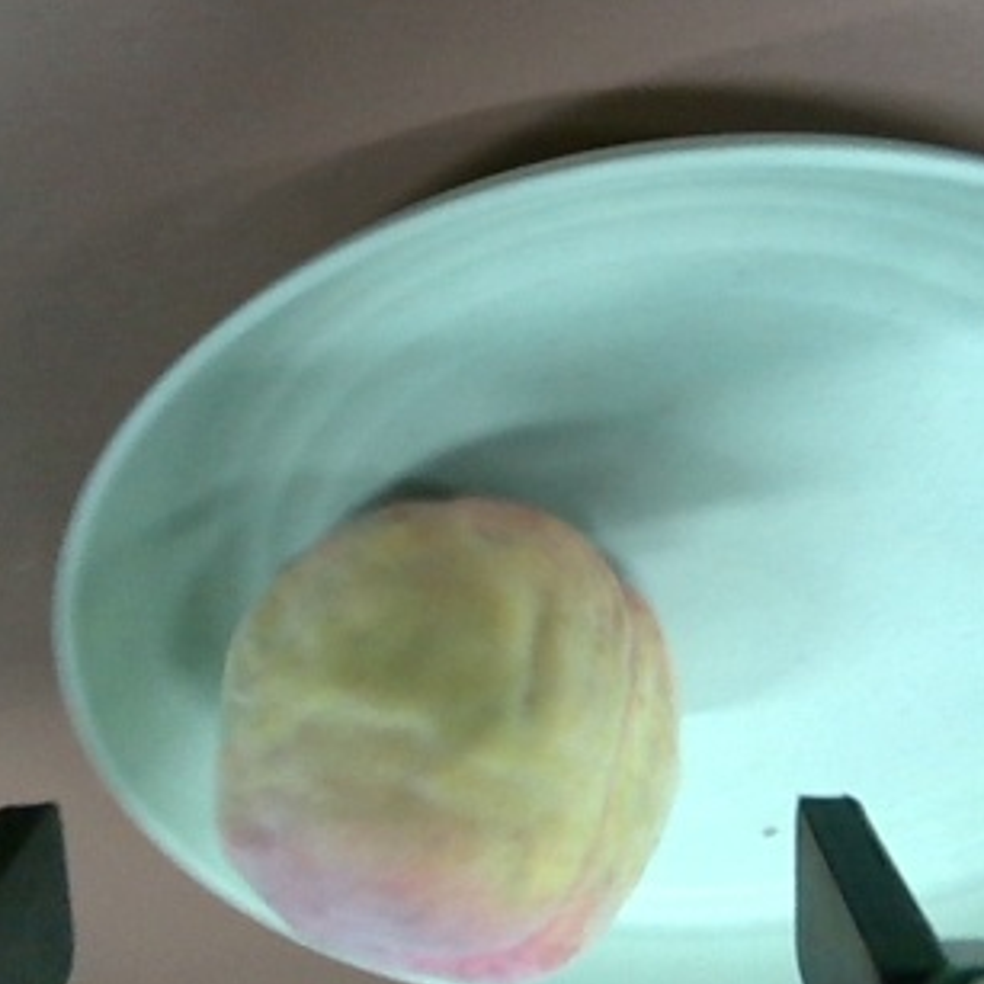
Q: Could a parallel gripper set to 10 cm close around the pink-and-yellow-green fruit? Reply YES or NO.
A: YES.
